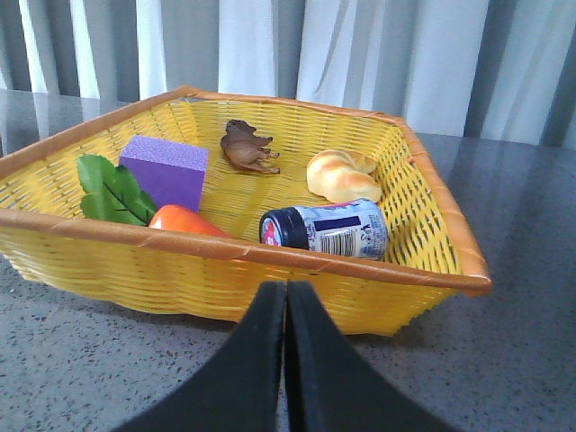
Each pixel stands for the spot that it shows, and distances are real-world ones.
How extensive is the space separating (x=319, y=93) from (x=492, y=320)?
501 millimetres

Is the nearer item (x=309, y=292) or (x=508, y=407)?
(x=309, y=292)

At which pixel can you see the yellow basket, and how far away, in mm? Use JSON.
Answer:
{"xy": [431, 216], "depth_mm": 313}

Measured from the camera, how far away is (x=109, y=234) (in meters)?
0.213

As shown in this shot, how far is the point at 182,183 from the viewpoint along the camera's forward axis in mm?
331

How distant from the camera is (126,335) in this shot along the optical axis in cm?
26.5

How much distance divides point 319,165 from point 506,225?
19.5 centimetres

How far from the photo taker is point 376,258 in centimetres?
31.9

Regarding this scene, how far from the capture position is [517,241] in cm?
41.7

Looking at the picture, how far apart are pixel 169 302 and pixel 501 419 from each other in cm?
19.1

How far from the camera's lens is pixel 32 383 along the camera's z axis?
0.752ft

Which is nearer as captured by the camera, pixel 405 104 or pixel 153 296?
pixel 153 296

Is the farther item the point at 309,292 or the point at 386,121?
the point at 386,121

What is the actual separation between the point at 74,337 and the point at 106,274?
50 millimetres

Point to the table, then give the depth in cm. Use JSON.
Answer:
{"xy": [505, 361], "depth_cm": 27.4}

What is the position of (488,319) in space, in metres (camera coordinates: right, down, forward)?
(0.141, 0.079, 0.310)

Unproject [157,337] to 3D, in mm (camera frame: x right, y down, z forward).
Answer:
(-76, 79, 265)

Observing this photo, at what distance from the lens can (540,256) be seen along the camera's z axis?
39.5 centimetres

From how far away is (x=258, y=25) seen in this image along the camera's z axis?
0.687 m
